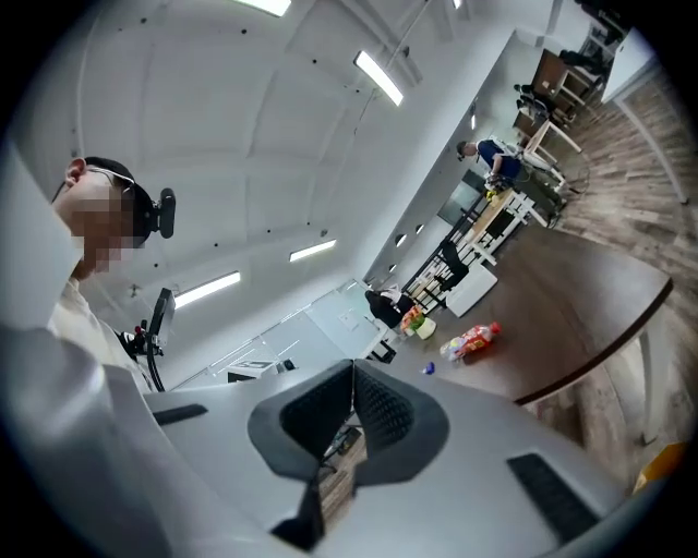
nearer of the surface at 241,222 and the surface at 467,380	The surface at 467,380
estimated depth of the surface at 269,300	3.60 meters
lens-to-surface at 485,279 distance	0.64 meters
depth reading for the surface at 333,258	5.26 meters
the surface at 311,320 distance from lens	3.63 meters
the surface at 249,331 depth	2.92 meters
